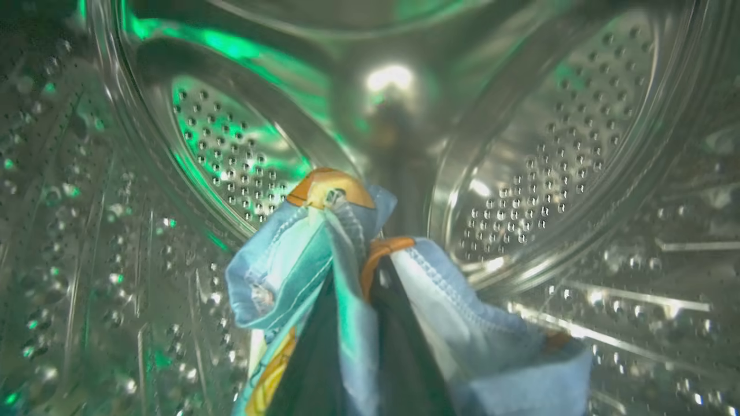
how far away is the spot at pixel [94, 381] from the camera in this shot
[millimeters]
195 mm

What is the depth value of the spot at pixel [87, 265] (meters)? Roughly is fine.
0.22 m

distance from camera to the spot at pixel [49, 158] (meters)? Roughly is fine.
0.21 m

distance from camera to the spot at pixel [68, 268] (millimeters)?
209 mm

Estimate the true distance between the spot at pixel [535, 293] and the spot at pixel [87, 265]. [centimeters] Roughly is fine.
41 cm

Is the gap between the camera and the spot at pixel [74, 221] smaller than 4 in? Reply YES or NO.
NO

